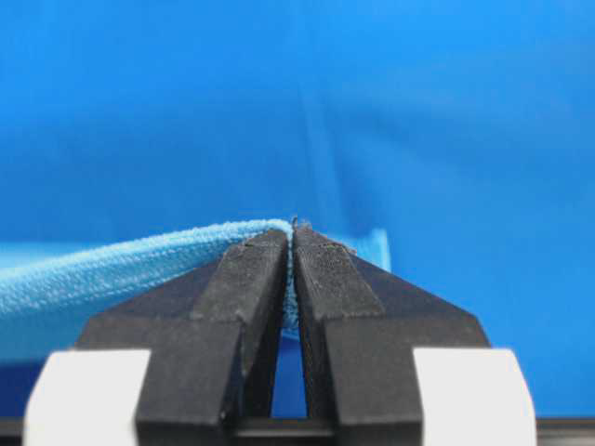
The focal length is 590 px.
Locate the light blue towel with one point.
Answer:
[103, 269]

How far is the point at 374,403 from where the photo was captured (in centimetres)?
7.2

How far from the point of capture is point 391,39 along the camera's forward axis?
0.294 metres

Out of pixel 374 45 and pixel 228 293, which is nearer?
pixel 228 293

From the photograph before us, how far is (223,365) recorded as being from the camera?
7.7 cm

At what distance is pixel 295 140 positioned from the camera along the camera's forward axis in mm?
277

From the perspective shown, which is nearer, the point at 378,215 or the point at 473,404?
the point at 473,404

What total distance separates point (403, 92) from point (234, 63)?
0.084 metres

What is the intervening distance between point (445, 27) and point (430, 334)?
0.790 ft

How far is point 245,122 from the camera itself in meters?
0.283

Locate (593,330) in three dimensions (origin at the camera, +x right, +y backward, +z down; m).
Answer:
(0.122, -0.234, 0.044)

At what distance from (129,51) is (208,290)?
0.230 m

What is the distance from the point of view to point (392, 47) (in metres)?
0.292

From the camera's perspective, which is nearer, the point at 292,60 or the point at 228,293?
the point at 228,293

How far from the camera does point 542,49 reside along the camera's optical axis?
0.932ft

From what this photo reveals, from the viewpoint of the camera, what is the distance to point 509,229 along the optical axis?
252 mm

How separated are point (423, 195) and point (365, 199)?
1.00 inches

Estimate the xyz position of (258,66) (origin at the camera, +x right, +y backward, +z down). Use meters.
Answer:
(-0.014, -0.294, -0.076)
